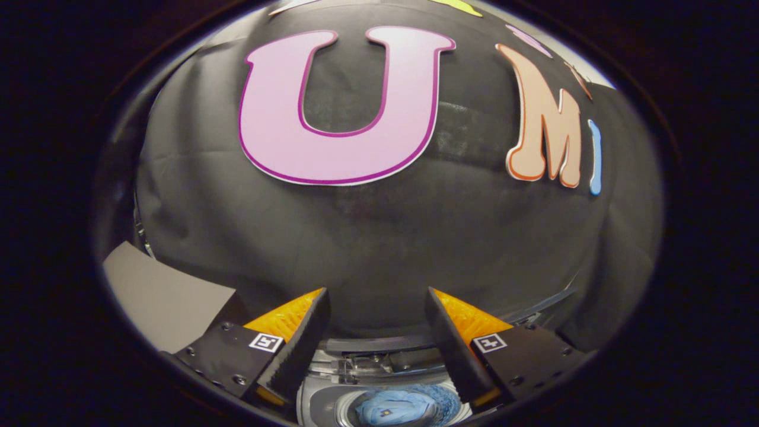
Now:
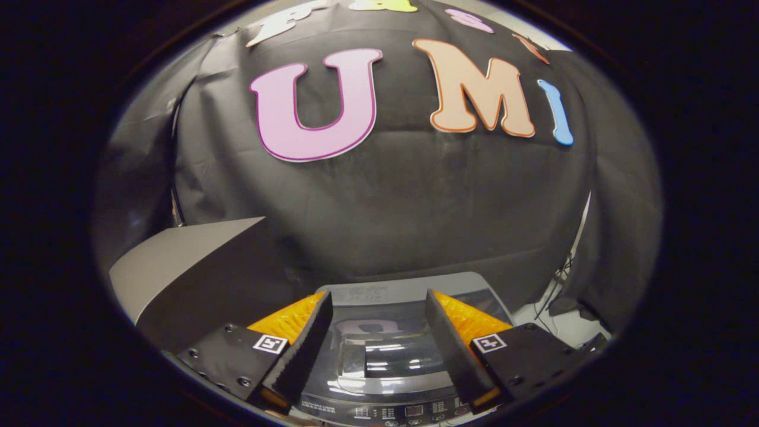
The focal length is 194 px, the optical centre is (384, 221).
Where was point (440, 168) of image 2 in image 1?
[491, 211]
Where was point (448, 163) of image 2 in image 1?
[499, 206]
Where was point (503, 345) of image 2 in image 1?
on the gripper
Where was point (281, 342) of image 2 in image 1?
on the gripper
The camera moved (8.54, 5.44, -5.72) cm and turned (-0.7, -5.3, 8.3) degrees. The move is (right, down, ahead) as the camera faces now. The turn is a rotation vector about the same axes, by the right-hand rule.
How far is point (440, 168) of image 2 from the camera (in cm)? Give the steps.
Same point in image 1: (491, 211)
Lens distortion: too large to triangulate
Depth ≈ 30.1 cm
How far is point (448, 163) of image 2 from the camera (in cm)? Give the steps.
Same point in image 1: (499, 206)
Lens distortion: too large to triangulate
Depth ≈ 29.8 cm
